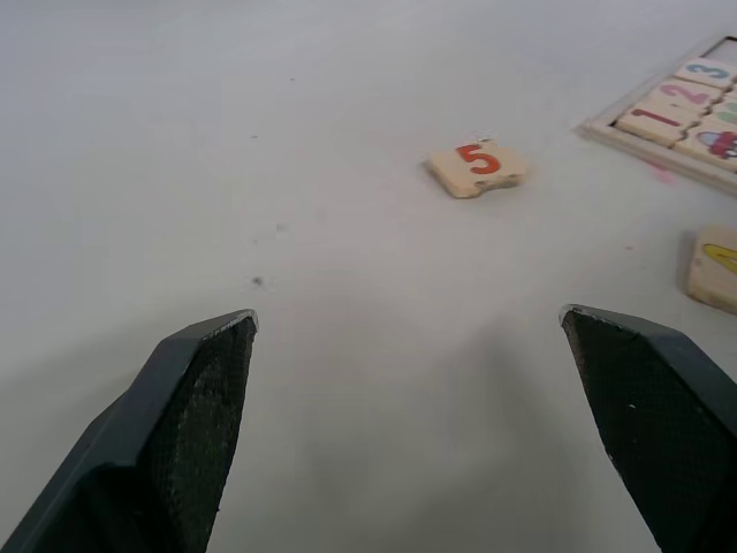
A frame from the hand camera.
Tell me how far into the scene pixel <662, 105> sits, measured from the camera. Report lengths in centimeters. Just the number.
21.7
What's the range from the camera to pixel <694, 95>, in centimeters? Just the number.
22.6
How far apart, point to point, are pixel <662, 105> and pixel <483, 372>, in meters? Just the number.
0.183
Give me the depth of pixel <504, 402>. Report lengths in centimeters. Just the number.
11.3
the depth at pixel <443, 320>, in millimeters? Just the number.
132
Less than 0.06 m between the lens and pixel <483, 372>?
No
